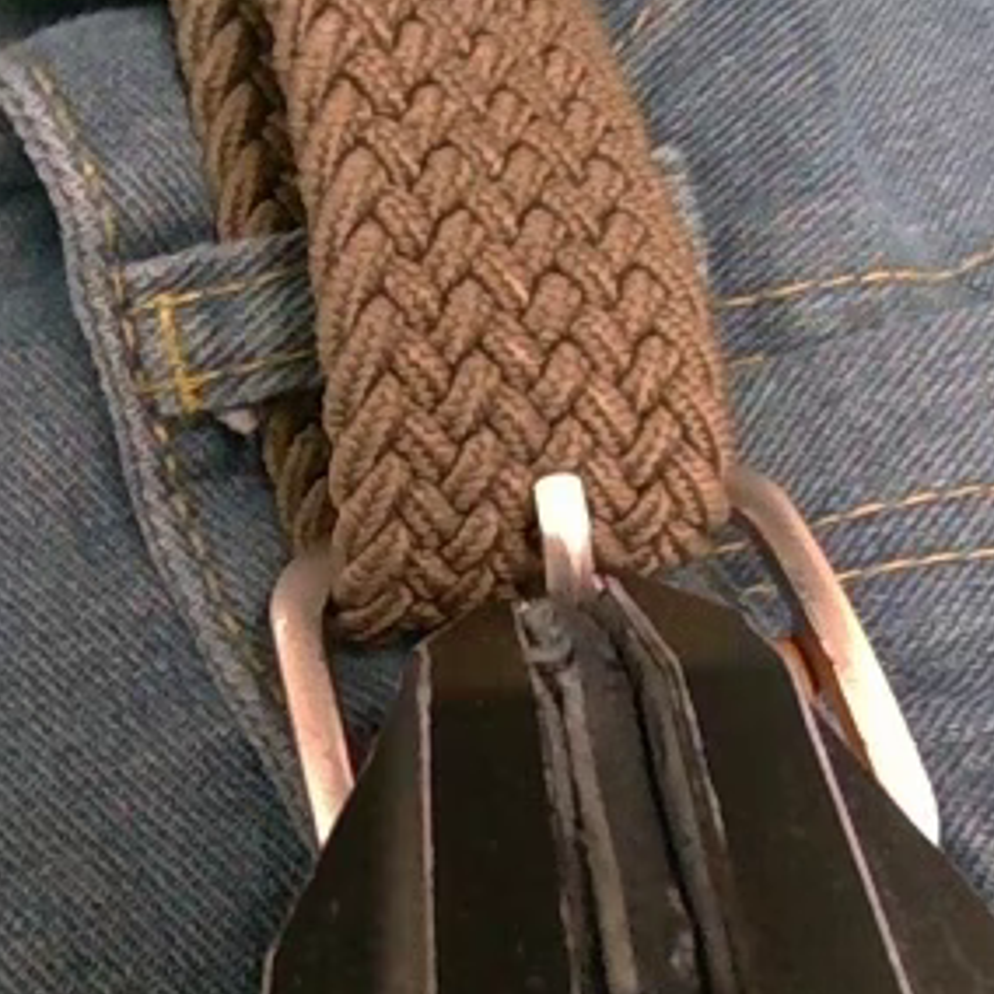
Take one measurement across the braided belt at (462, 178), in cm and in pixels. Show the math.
Actual span ≈ 3.4 cm
Edges: (219, 232), (649, 138)
Span in the image = √((649 - 219)² + (232 - 138)²) = 440 px
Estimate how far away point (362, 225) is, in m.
0.097
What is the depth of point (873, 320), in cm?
13.5
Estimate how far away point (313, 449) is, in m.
0.111
